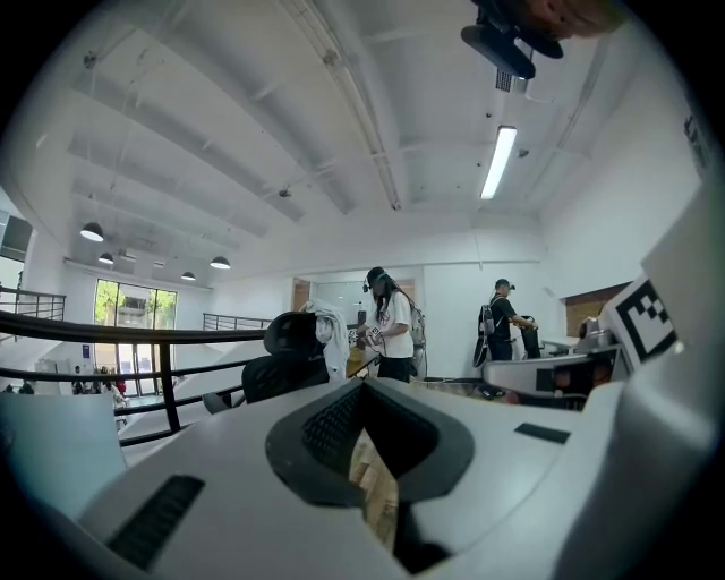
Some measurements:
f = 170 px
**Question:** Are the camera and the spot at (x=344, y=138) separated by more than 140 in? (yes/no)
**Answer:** no

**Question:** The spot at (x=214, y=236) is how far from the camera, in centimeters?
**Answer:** 425.9

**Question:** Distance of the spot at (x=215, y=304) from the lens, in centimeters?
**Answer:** 605.3

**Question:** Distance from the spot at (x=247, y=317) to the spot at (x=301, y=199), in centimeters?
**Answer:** 417.2

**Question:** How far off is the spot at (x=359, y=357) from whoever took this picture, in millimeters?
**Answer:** 1609

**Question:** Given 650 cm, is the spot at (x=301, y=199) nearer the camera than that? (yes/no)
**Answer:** yes

